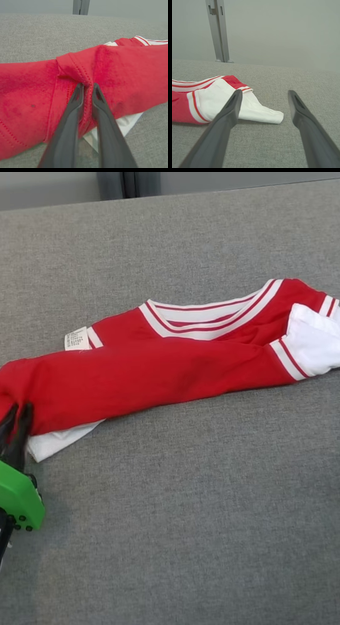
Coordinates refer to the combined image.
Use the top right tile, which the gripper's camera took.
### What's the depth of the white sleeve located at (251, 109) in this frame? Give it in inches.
7.4 inches

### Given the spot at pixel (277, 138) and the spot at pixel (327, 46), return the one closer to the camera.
The spot at pixel (277, 138)

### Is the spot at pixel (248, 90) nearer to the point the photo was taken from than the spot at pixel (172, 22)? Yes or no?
Yes

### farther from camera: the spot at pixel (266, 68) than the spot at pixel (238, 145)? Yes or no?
Yes

